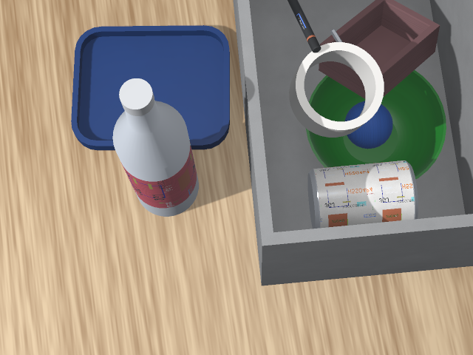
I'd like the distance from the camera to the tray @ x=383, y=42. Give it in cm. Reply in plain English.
110.8 centimeters.
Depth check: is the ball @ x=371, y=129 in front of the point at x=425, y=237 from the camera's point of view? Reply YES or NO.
NO
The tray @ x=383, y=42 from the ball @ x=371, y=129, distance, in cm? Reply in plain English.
Just about 11.4 centimeters.
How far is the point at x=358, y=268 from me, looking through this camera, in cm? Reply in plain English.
Looks like 103.3 centimeters.
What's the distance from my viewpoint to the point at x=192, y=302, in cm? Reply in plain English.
I'd say 107.9 centimeters.
